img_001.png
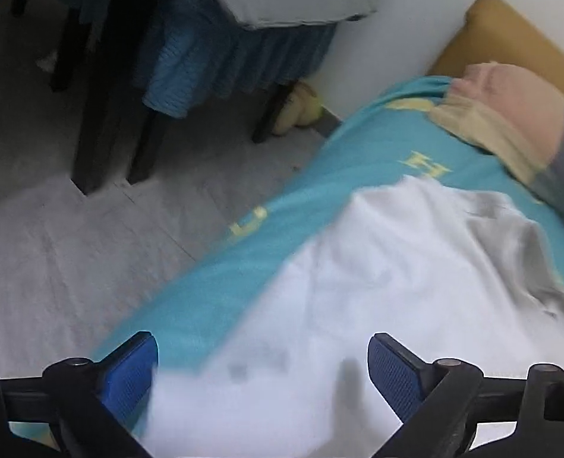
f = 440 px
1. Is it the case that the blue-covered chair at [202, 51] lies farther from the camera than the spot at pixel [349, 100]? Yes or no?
no
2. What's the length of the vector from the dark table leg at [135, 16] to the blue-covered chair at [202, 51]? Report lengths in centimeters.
about 11.8 cm
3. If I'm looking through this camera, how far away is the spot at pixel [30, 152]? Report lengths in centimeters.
about 69.6 cm
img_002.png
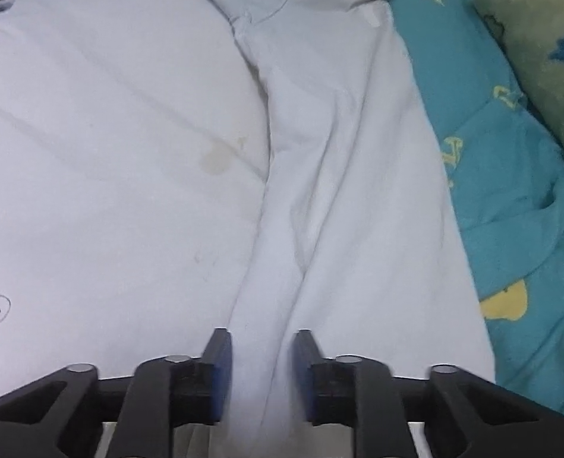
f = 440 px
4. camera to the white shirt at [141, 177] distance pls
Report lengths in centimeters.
about 23.0 cm
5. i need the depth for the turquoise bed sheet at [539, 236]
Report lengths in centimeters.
about 29.6 cm
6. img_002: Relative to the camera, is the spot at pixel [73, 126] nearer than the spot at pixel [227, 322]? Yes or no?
no
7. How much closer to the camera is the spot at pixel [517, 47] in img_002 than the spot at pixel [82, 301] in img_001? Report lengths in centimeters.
13.5 cm
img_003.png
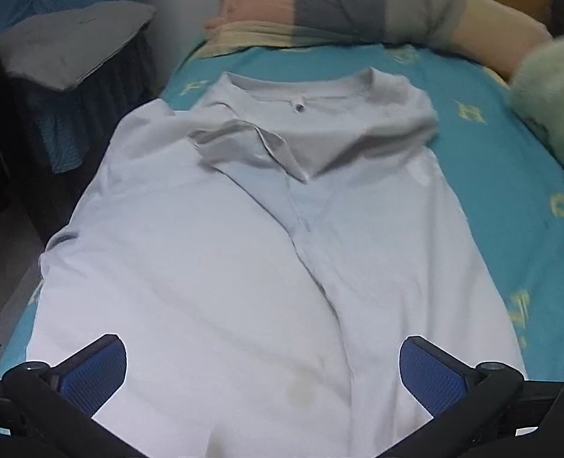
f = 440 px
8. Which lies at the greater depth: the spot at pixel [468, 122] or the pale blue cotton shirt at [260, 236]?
the spot at pixel [468, 122]
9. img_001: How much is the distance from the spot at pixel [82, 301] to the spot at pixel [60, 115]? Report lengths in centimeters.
about 41.4 cm
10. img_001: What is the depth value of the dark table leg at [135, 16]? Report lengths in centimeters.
about 50.2 cm
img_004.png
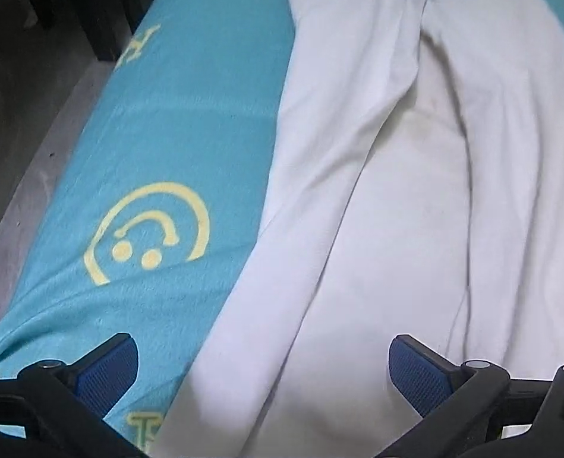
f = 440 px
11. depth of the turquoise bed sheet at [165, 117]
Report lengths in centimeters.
about 29.2 cm
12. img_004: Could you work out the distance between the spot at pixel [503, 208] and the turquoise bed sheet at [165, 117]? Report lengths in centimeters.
about 22.3 cm
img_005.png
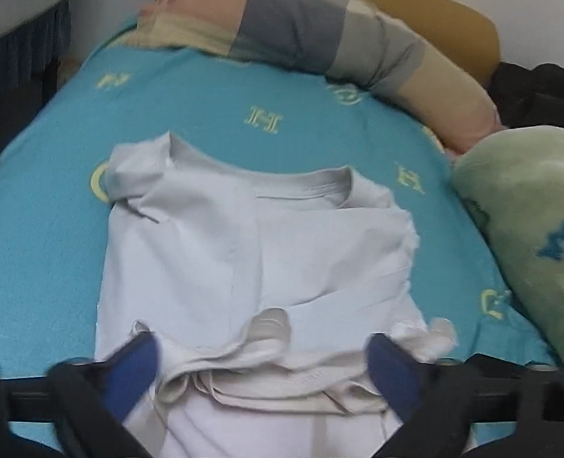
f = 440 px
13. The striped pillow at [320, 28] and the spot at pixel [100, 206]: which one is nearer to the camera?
the spot at pixel [100, 206]
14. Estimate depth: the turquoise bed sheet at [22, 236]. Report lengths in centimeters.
about 29.6 cm
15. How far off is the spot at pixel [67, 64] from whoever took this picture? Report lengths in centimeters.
about 105.3 cm
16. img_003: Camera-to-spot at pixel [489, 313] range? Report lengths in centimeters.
about 28.6 cm
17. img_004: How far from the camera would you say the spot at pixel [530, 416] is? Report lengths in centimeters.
about 8.6 cm
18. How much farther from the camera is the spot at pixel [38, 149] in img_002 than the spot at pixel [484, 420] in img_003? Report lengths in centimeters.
15.1 cm
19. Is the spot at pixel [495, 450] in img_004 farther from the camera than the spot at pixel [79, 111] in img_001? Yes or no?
no
